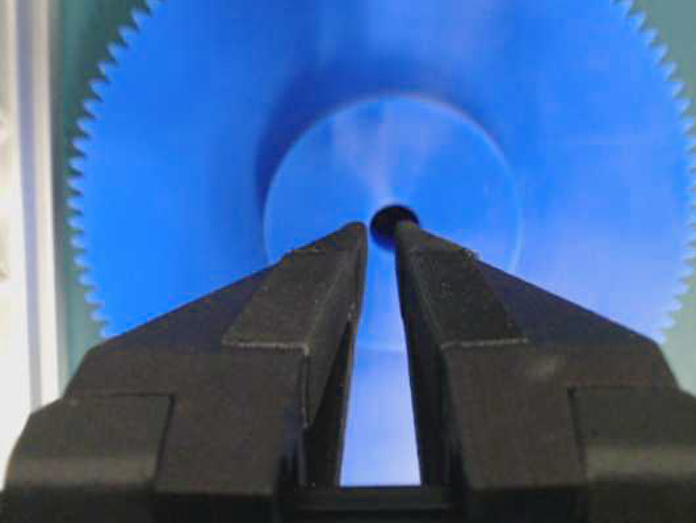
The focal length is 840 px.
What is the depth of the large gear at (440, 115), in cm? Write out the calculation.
True size ≈ 15.1 cm
Edges: (89, 114), (691, 117)
Apparent size = √((691 − 89)² + (117 − 114)²) = 602 px
Depth = focal length × true size / apparent size = 840 × 15.1 / 602 = 21.1 cm
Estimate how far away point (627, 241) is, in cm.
21.6
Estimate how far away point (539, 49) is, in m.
0.204
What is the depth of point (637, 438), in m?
0.076
